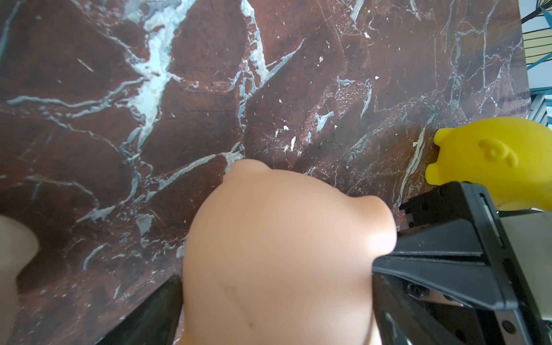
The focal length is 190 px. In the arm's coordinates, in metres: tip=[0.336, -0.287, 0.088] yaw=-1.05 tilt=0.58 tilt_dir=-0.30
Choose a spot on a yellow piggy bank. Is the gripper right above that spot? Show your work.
Yellow piggy bank: pixel (495, 152)
Where the gripper would land: (275, 281)
Offset right in the image ≈ 0.242 m
Offset up in the image ≈ 0.057 m
Image right, in the arm's axes = (cos(yaw), sin(yaw)) = (cos(-1.05), sin(-1.05)) = (0.498, -0.867)
Image up, in the arm's axes = (-sin(yaw), cos(yaw)) = (0.867, 0.498)
Move = offset right × image right + offset up × image up = 0.242 × (0.498, -0.867) + 0.057 × (0.867, 0.498) = (0.170, -0.181) m
Target = tip + move = (0.336, -0.287) + (0.170, -0.181) = (0.506, -0.468) m
Length of the move = √(0.170² + (-0.181)²) = 0.248 m
Lined up (within 0.02 m)? 0.248 ≥ 0.02, so no
